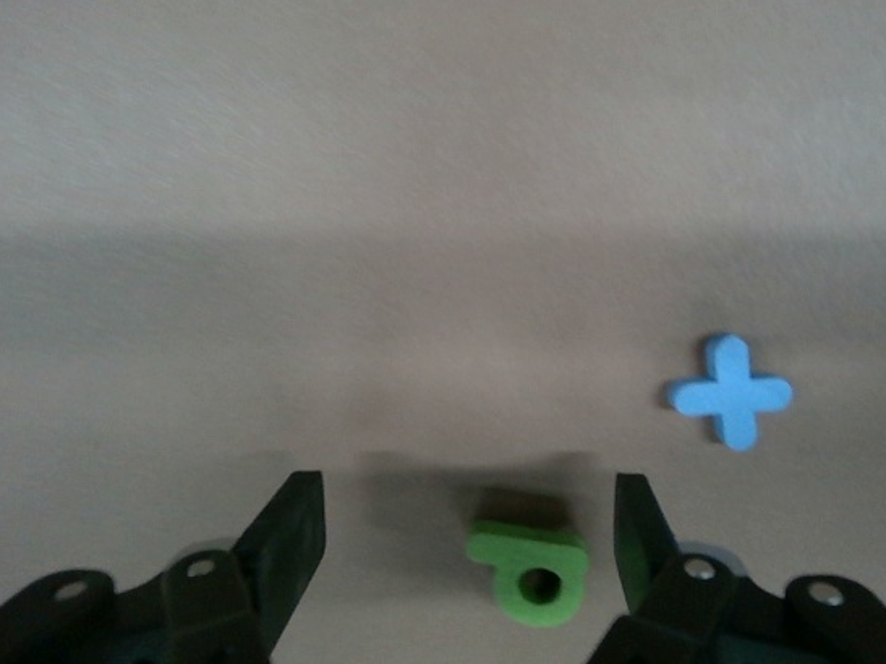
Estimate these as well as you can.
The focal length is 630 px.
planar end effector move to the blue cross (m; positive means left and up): (-0.066, 0.034)
